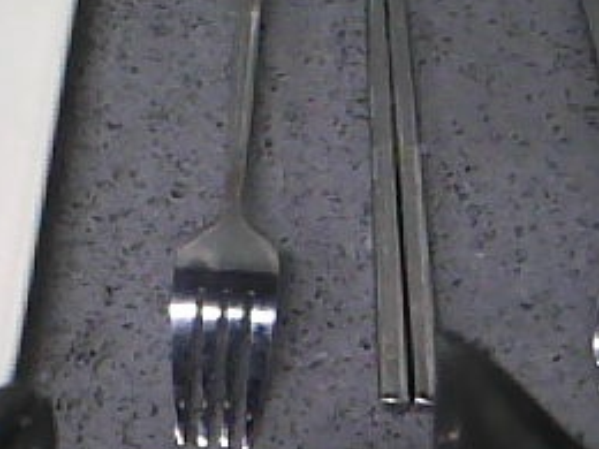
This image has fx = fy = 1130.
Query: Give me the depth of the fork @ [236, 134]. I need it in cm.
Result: About 28.5 cm.
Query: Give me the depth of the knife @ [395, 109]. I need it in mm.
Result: About 293 mm.
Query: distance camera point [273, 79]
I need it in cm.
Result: About 29.5 cm.
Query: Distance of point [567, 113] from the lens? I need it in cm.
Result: About 29.7 cm.
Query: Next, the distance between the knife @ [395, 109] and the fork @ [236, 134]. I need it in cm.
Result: About 4.2 cm.
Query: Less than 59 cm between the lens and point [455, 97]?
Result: Yes.
